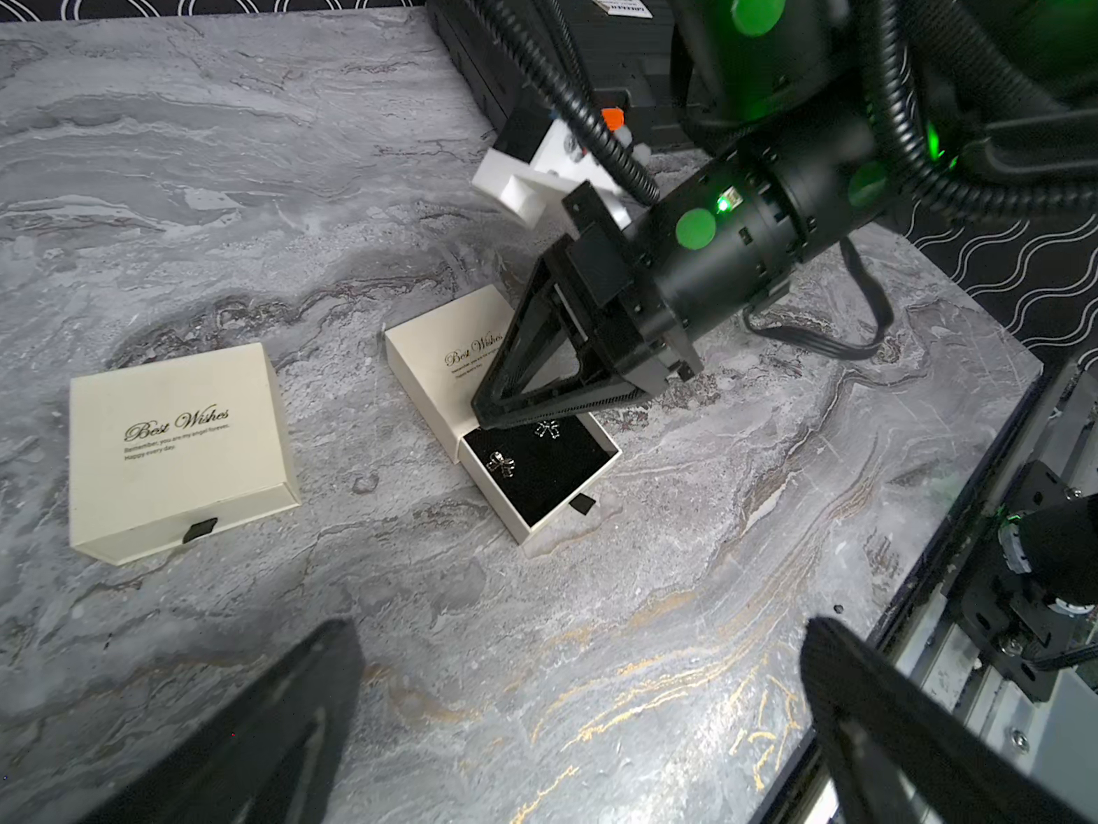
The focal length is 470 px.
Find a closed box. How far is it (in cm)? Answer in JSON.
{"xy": [172, 450], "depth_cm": 21.9}
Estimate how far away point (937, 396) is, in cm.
44.4
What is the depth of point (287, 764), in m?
0.08
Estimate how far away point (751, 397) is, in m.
0.38
